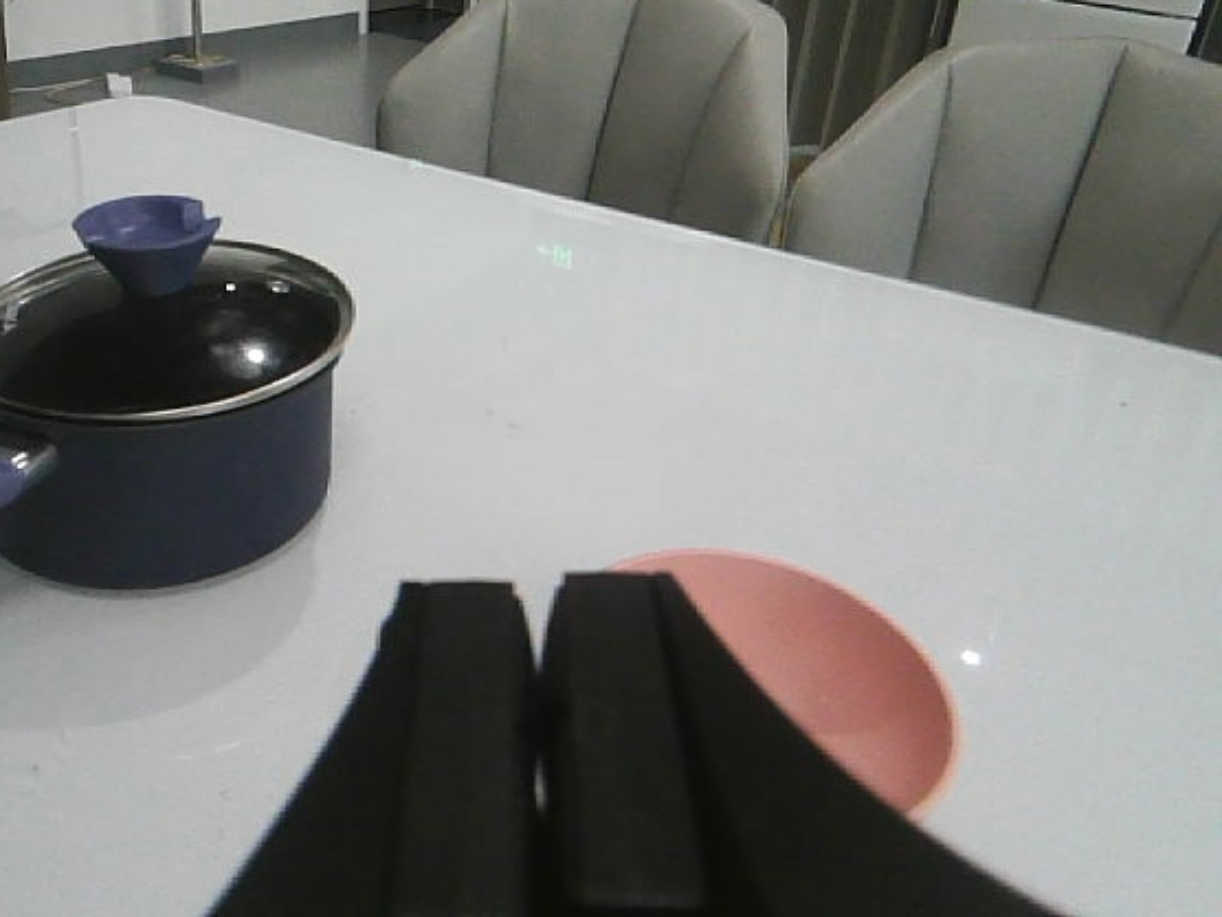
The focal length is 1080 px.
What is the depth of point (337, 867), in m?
0.068
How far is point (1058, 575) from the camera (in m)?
0.527
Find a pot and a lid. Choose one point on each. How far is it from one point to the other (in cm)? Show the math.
Pot: at (139, 388), depth: about 43.9 cm
Lid: at (163, 322), depth: about 47.4 cm
Difference in the image plane: about 2.8 cm
Depth difference = 47.4 - 43.9 = 3.5 cm
Total distance = sqrt(difference in the image plane^2 + depth difference^2) = sqrt(2.8^2 + 3.5^2) = 4.5 cm
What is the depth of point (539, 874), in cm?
8.4
